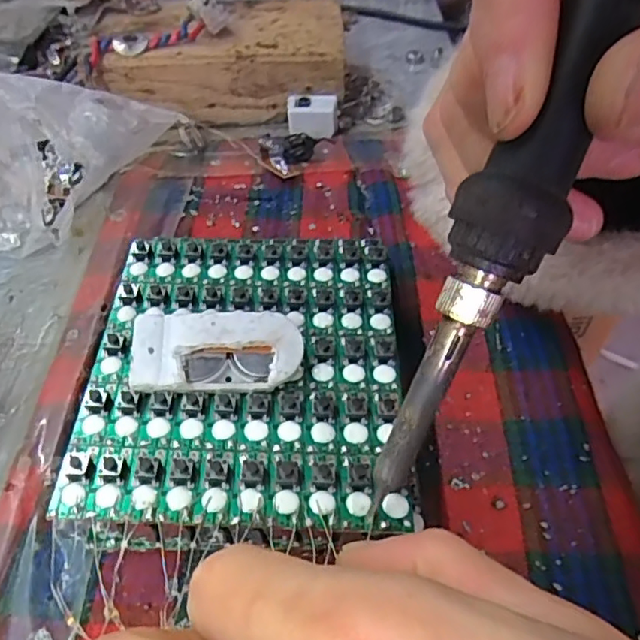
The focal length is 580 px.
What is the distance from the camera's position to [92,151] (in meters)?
0.26

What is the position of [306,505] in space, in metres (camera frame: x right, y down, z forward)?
(-0.004, 0.049, 0.149)

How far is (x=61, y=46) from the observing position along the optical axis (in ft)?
1.33

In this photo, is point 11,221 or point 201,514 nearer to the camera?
point 201,514

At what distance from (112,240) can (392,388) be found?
6.18 inches

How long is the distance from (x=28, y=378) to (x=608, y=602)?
8.04 inches

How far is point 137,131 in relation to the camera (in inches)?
10.44

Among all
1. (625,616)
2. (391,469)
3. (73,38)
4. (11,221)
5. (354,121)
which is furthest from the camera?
(73,38)

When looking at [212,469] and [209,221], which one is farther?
[209,221]

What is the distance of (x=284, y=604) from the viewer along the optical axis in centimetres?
8.4

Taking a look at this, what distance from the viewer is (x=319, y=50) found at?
323 millimetres

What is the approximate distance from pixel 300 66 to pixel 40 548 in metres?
0.27

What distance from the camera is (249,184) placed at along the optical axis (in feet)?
0.98

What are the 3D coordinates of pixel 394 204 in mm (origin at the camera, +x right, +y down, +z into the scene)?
(35, -55, 287)

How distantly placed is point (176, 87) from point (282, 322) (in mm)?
206

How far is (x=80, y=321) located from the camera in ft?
0.74

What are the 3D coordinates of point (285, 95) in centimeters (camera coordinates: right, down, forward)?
(-2.0, -12.4, 33.0)

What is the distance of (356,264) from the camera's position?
213mm

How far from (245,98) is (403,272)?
0.15 m

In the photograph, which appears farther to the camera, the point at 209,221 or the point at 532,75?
the point at 209,221

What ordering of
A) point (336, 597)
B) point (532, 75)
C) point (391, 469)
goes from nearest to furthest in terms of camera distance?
point (336, 597), point (532, 75), point (391, 469)

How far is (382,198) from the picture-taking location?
29.0 centimetres
